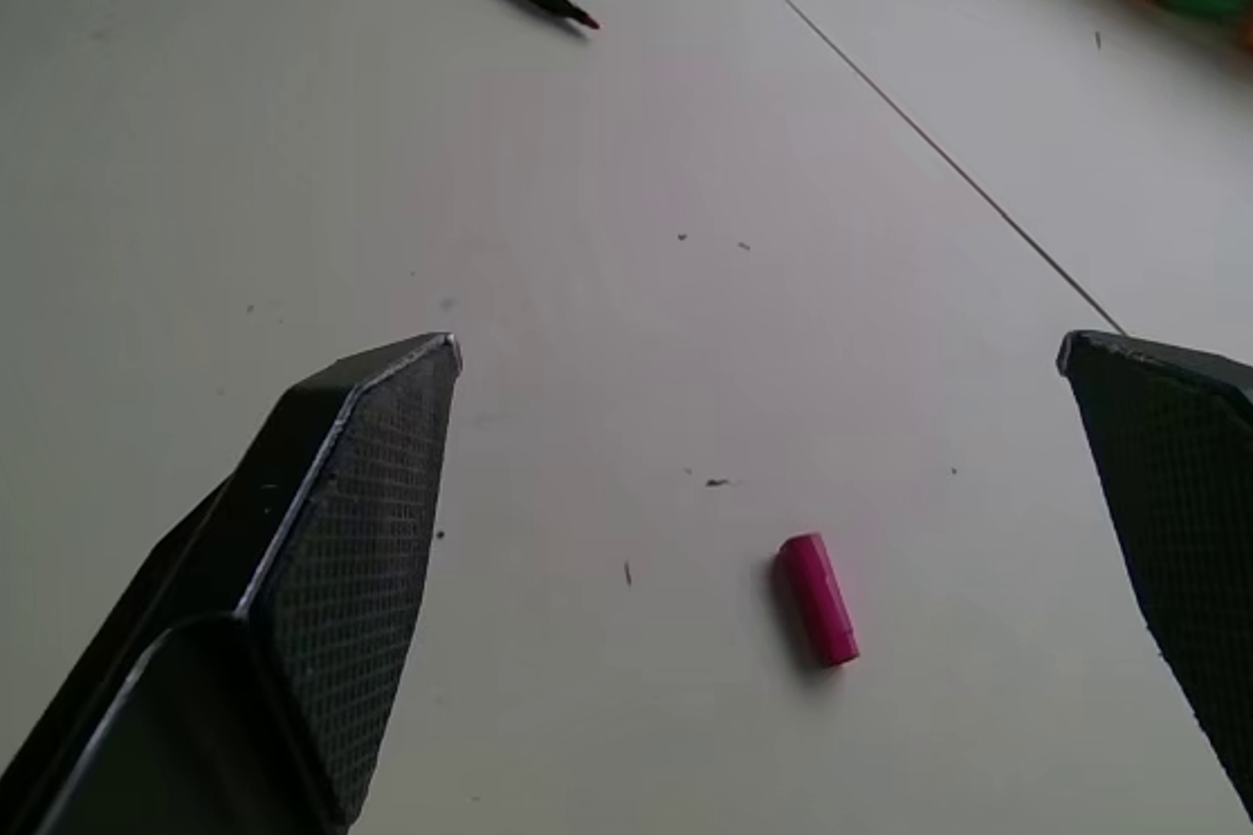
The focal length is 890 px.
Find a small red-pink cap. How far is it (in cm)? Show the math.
Position in the image: (805, 553)
Edges: (796, 536), (843, 662)
Span in pixels = sqrt((843 - 796)**2 + (662 - 536)**2) = 134 px
True span ~ 3.1 cm
Depth = focal length * true span / span in pixels = 890 * 3.1 / 134 = 20.6 cm
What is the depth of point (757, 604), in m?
0.21
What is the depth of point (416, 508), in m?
0.09
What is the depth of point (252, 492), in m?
0.07
